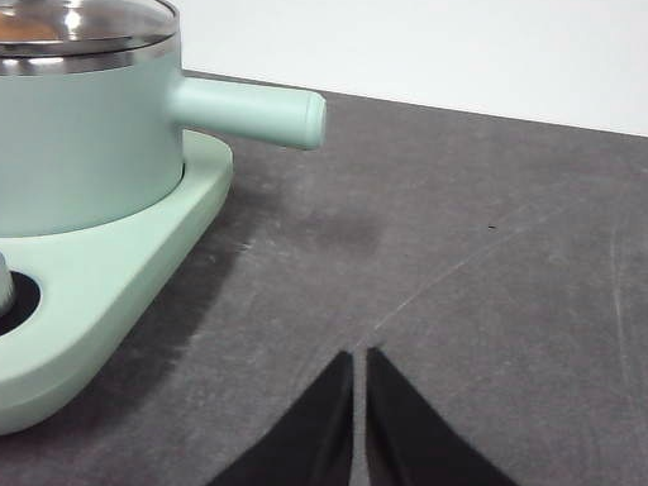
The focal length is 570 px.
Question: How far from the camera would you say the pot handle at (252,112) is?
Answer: Approx. 11.9 inches.

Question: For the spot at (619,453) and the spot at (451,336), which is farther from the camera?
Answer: The spot at (451,336).

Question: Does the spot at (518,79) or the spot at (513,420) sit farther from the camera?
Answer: The spot at (518,79).

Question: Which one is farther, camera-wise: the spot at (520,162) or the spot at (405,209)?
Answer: The spot at (520,162).

